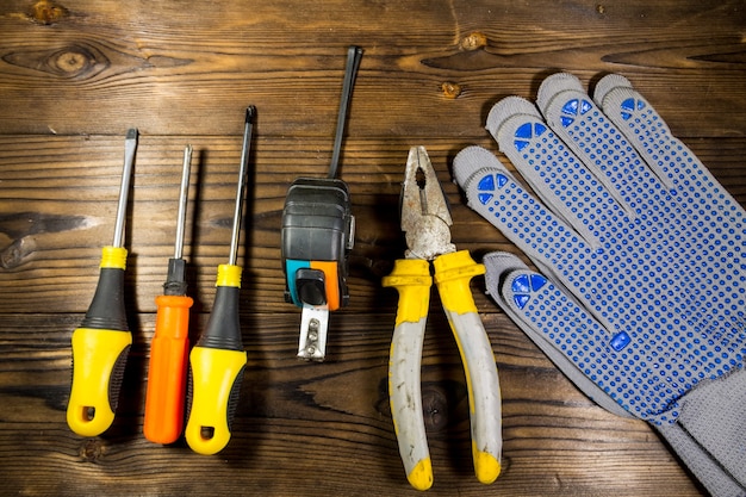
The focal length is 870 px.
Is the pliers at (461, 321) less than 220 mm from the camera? No.
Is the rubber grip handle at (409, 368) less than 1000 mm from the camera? Yes.
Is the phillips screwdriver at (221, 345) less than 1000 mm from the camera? Yes.
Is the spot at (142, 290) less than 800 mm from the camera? Yes.
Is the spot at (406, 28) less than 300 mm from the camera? No.
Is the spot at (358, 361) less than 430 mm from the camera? No.
